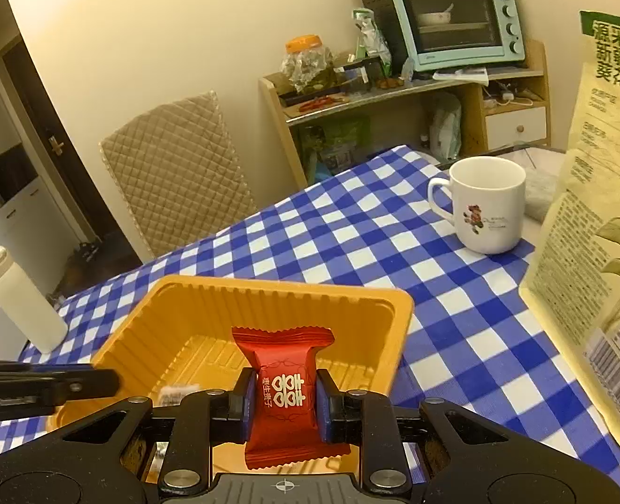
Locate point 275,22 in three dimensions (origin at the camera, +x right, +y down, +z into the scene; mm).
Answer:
(-102, -807, 1032)

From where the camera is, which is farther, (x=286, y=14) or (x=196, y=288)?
(x=286, y=14)

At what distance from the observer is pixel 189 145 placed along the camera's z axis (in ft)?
3.514

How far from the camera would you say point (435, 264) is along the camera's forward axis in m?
0.359

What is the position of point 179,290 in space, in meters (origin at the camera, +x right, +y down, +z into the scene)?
(-0.139, 0.039, 0.356)

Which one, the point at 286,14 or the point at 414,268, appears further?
the point at 286,14

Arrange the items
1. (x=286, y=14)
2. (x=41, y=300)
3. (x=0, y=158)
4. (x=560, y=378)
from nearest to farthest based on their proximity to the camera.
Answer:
(x=560, y=378)
(x=41, y=300)
(x=286, y=14)
(x=0, y=158)

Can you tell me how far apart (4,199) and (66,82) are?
1795 mm

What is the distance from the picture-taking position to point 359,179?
21.43 inches

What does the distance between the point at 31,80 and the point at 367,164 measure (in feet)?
10.395

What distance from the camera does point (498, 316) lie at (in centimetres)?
28.2

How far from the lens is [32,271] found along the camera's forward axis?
2.021 m

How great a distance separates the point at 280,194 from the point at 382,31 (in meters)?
0.736

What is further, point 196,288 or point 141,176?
point 141,176

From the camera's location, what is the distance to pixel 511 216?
0.309 meters

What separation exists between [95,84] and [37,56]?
0.308 m

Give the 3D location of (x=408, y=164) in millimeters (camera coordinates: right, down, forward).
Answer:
(154, -139, 527)

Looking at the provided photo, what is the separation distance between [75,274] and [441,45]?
111.10 inches

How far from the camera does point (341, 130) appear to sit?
1264 millimetres

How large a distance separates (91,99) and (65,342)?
40.08 inches

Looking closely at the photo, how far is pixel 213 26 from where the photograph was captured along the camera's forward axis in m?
1.003

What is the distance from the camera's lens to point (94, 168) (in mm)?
1161

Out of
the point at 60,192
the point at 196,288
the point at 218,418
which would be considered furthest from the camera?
the point at 60,192
